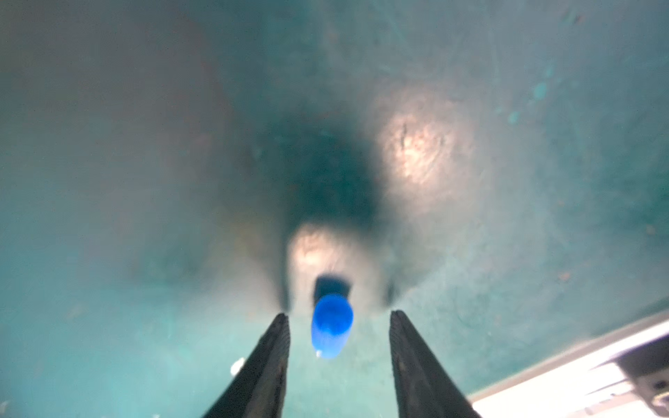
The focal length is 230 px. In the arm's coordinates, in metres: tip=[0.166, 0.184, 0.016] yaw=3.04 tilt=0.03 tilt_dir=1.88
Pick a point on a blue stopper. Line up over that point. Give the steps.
Blue stopper: pixel (333, 312)
Going straight down, the gripper lands at: (336, 329)
Gap right in the image: about -0.001 m
Gap up in the image: about 0.008 m
Image right, in the arm's axes = (cos(yaw), sin(yaw)) = (cos(3.04), sin(3.04)) = (-0.995, 0.101)
Image up, in the arm's axes = (-sin(yaw), cos(yaw)) = (-0.101, -0.995)
Move = gap right * image right + gap up * image up = -0.001 * (-0.995, 0.101) + 0.008 * (-0.101, -0.995) = (0.000, -0.008) m
New position = tip + move = (0.166, 0.184) + (0.000, -0.008) = (0.166, 0.176) m
Distance to move = sqrt(0.000^2 + (-0.008)^2) = 0.008 m
Lined up already (within 0.02 m)? 0.008 < 0.02, so yes
